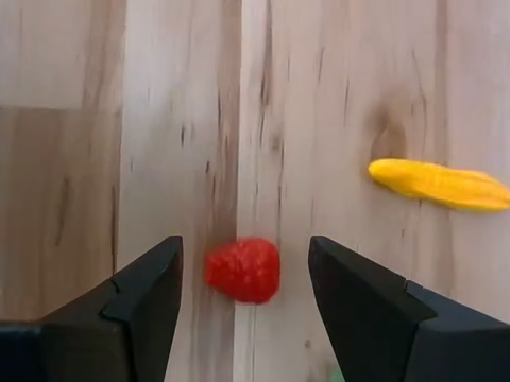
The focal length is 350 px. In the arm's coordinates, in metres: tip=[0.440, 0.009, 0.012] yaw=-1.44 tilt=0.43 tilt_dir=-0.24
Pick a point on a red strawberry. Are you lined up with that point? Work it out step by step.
Red strawberry: pixel (241, 264)
Where the gripper would land: (244, 249)
Error right in the picture ≈ -0.002 m
Error up in the picture ≈ -0.006 m
Picture right, in the arm's axes = (cos(yaw), sin(yaw)) = (cos(-1.44), sin(-1.44)) = (0.130, -0.991)
Picture up, in the arm's axes = (-sin(yaw), cos(yaw)) = (0.991, 0.130)
Move = error right × picture right + error up × picture up = -0.002 × (0.130, -0.991) + (-0.006) × (0.991, 0.130) = (-0.006, 0.001) m
Target = tip + move = (0.440, 0.009) + (-0.006, 0.001) = (0.434, 0.010) m
Distance to move = √((-0.006)² + 0.001²) = 0.006 m
Lined up (within 0.02 m)? 0.006 < 0.02, so yes
